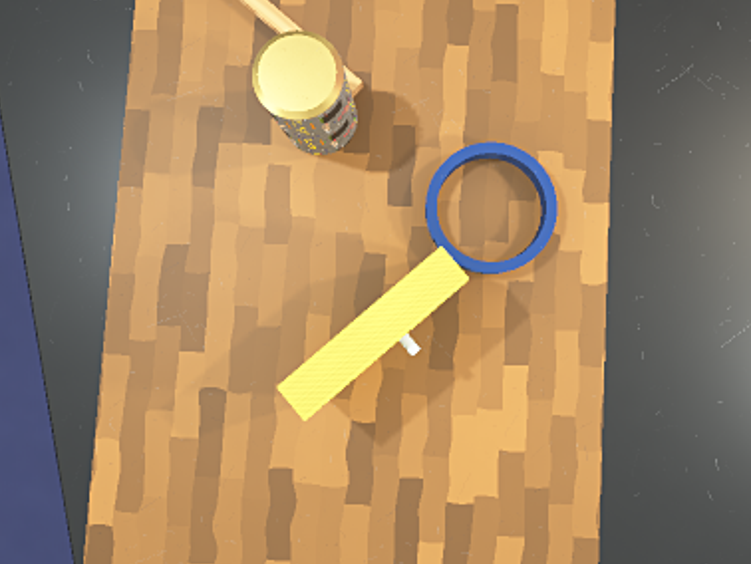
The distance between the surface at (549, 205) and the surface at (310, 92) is 0.196 metres.
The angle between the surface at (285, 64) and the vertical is 90 degrees.
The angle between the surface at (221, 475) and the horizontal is 0 degrees.
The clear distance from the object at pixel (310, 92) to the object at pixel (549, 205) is 0.065 metres.
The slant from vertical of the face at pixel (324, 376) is 90 degrees.
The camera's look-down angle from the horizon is 87 degrees.
